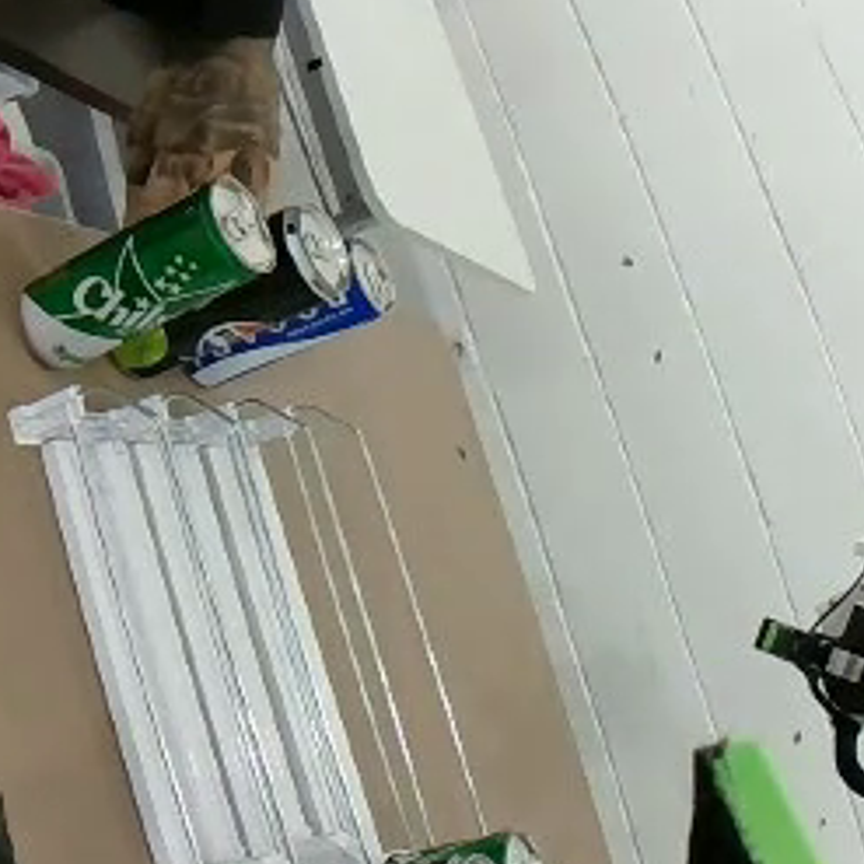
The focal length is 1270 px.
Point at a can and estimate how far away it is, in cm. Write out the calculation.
Location: (204, 246)
Edge pixels: (121, 232), (165, 320)
Size in pixels = sqrt((165 - 121)^2 + (320 - 232)^2) = 98 px
Physical size ≈ 4.7 cm
Distance from the camera = focal length * physical size / size in pixels = 1270 * 4.7 / 98 = 60.9 cm
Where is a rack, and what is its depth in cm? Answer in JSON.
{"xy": [229, 526], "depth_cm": 73.2}
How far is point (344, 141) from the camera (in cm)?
127.7
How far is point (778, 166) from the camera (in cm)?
207.5
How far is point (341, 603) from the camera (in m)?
0.84
